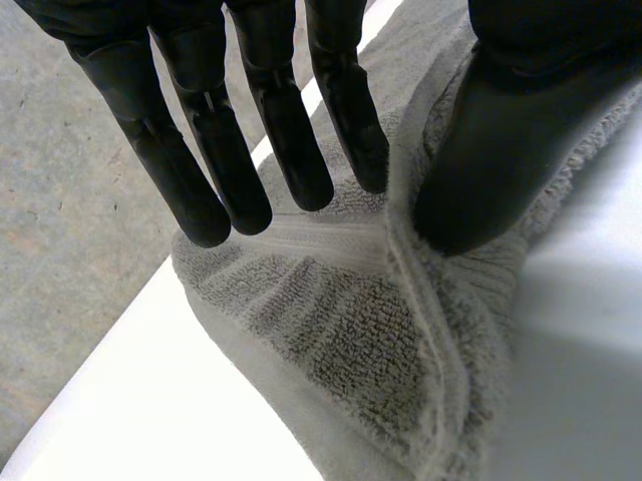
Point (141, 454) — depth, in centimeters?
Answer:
25.2cm
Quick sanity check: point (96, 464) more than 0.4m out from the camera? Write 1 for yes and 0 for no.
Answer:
0
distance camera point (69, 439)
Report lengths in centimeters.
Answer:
37.2cm
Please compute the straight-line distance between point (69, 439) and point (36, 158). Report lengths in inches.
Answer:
13.7in
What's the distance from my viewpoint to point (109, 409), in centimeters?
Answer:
34.5cm
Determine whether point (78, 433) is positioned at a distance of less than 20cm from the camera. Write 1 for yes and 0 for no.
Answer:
0
